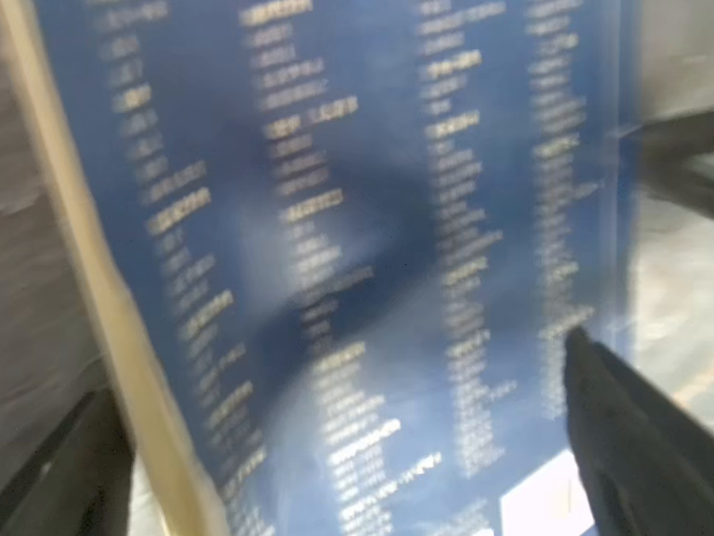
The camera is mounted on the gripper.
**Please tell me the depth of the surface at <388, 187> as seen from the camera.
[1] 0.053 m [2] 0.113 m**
2

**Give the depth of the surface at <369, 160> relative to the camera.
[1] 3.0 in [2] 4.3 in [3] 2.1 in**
2

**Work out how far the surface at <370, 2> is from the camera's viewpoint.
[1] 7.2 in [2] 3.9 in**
2

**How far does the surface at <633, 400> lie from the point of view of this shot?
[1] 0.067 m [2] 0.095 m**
2

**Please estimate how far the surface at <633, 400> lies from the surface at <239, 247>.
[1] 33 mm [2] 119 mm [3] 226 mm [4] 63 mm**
4

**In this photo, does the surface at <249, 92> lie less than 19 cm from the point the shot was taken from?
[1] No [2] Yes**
2

